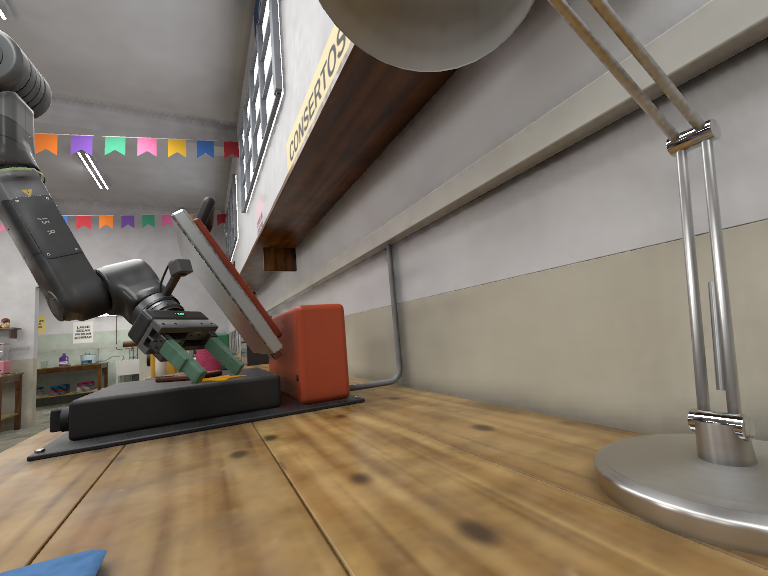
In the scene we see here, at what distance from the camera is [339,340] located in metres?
0.730

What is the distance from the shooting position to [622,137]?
414mm

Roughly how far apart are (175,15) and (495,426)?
3.948 m

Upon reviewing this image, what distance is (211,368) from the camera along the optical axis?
125.2cm

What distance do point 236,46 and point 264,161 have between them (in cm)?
151.6

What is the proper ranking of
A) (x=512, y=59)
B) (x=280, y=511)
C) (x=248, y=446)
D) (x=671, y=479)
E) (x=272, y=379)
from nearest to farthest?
(x=671, y=479), (x=280, y=511), (x=248, y=446), (x=512, y=59), (x=272, y=379)

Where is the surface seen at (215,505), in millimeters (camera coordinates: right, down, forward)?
(-143, 184, 308)

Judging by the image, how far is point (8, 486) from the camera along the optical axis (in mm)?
402

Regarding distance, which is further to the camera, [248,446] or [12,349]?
[12,349]

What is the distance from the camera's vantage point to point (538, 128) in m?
0.480

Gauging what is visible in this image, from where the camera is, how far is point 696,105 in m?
0.352

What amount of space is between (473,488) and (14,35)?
4761 millimetres

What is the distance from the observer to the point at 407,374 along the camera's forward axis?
86.5cm

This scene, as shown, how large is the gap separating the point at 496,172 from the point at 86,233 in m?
7.857

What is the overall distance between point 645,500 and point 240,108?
481.5 centimetres

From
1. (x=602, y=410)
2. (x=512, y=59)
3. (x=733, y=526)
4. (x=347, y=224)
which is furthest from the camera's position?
(x=347, y=224)

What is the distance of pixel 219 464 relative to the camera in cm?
41.4

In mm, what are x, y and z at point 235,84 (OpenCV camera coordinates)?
(-1564, -2143, 3835)

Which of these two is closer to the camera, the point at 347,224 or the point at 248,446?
the point at 248,446

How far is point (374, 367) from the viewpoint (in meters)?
1.033

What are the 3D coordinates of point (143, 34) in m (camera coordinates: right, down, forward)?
(-2.072, -2.184, 3.138)

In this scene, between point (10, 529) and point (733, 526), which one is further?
point (10, 529)

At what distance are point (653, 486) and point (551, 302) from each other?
0.293m
